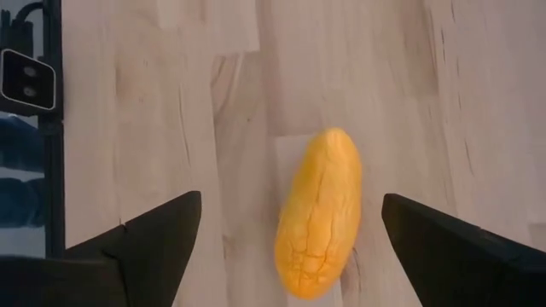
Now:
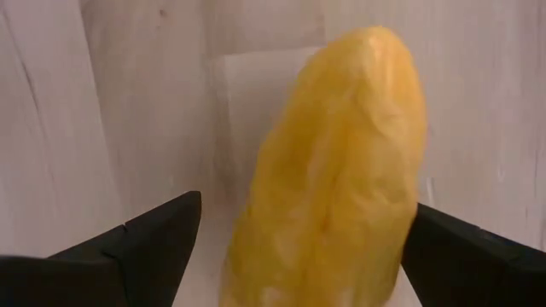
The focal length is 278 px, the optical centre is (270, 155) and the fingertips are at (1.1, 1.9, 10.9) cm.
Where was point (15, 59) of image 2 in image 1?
[182, 138]
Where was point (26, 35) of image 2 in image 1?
[189, 128]
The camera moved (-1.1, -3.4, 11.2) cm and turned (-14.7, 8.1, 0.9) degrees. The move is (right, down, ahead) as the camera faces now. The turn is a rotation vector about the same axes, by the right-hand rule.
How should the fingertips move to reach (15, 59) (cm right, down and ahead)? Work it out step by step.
Match in image 1: (182, 138)
Lens distortion: small
Corrected for the turn = (182, 138) rotated by (14.7, -8.1, -0.9) degrees = (129, 62)
Disparity in x = 129 - 15 = 114 px
Pixels from centre = 129 - 270 = -141 px
Depth = (focal length * move right - pixels from centre * move ahead) / disparity = (278 * (-1.1) - (-141) * 11.2) / 114 = (-305.8 - (-1579.2)) / 114 = 1273.4 / 114 = 11.2 cm
Right of the camera = (x - centre x) * depth / focal length = (15 - 270) * 11.2 / 278 = -10.3 cm
Down from the camera = (y - centre y) * depth / focal length = (59 - 155) * 11.2 / 278 = -3.9 cm
Offset = (right, down, depth) - fingertips = (-10.3, -3.9, 11.2) - (1.1, 1.9, 10.9) = (-11.4, -5.8, 0.3) cm
Between the fingers? no
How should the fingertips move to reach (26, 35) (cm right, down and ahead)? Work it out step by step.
Match in image 1: (189, 128)
Lens distortion: small
Corrected for the turn = (189, 128) rotated by (14.7, -8.1, -0.9) degrees = (136, 50)
Disparity in x = 136 - 26 = 110 px
Pixels from centre = 136 - 270 = -134 px
Depth = (focal length * move right - pixels from centre * move ahead) / disparity = (278 * (-1.1) - (-134) * 11.2) / 110 = (-305.8 - (-1500.8)) / 110 = 1195 / 110 = 10.9 cm
Right of the camera = (x - centre x) * depth / focal length = (26 - 270) * 10.9 / 278 = -9.6 cm
Down from the camera = (y - centre y) * depth / focal length = (35 - 155) * 10.9 / 278 = -4.7 cm
Offset = (right, down, depth) - fingertips = (-9.6, -4.7, 10.9) - (1.1, 1.9, 10.9) = (-10.7, -6.6, 0.0) cm
Between the fingers? no
